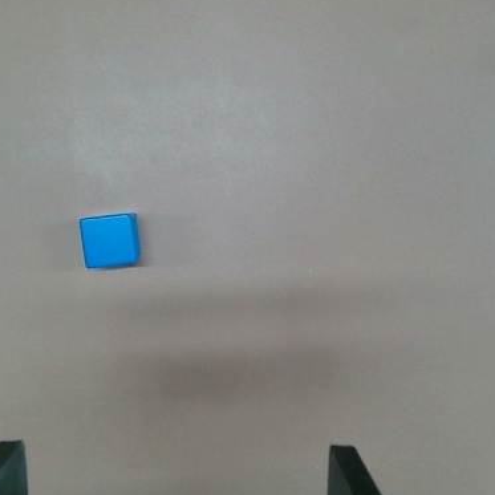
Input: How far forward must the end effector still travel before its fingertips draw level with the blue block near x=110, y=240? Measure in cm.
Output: 35.4
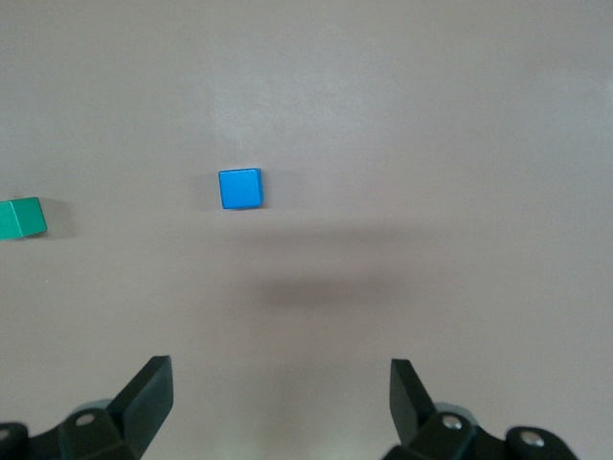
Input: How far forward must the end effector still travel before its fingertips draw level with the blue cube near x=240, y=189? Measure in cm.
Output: 33.6
